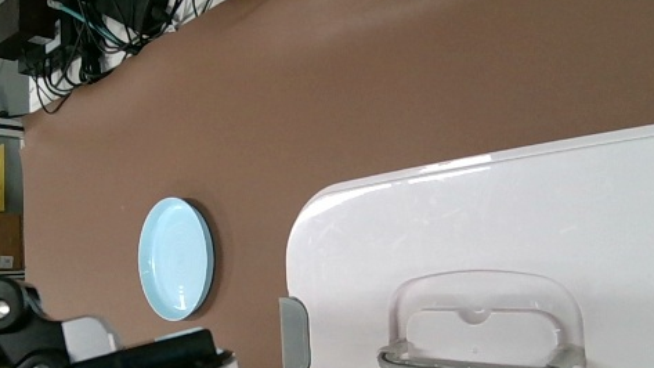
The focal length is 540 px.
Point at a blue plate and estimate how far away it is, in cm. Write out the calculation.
Position in the image: (177, 260)
Edge pixels: (176, 198), (176, 320)
Size in pixels = 320 - 198 = 122 px
Actual size: about 18.2 cm
Depth = focal length * actual size / size in pixels = 540 * 18.2 / 122 = 80.6 cm
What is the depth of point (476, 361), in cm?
32.8
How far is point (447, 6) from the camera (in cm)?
51.3
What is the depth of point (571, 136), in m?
0.436
